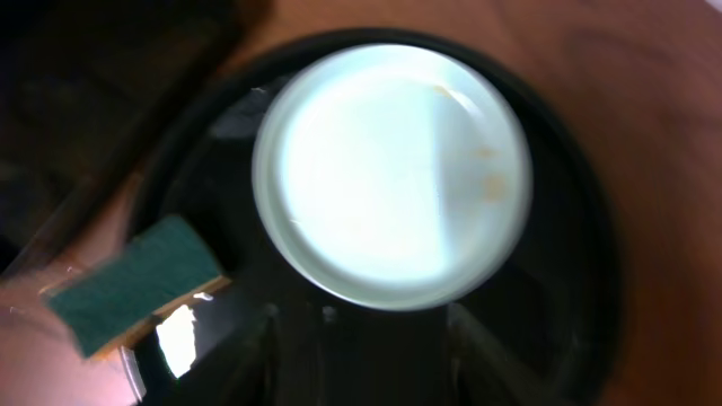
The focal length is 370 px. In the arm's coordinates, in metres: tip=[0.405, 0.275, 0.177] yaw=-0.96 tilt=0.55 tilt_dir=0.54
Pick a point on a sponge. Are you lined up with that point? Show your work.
Sponge: pixel (166, 270)
Where the gripper would land: (348, 278)
Gap right in the picture: about -0.116 m
Gap up in the picture: about 0.007 m
Picture right, in the arm's axes = (cos(yaw), sin(yaw)) = (cos(-0.96), sin(-0.96)) = (0.574, -0.819)
Picture up, in the arm's axes = (-sin(yaw), cos(yaw)) = (0.819, 0.574)
Move = gap right * picture right + gap up * picture up = -0.116 * (0.574, -0.819) + 0.007 * (0.819, 0.574) = (-0.061, 0.099) m
Goal = tip + move = (0.405, 0.275) + (-0.061, 0.099) = (0.344, 0.374) m
Distance to move = sqrt((-0.061)^2 + 0.099^2) = 0.116 m
Lined up (within 0.02 m)? 0.116 >= 0.02, so no
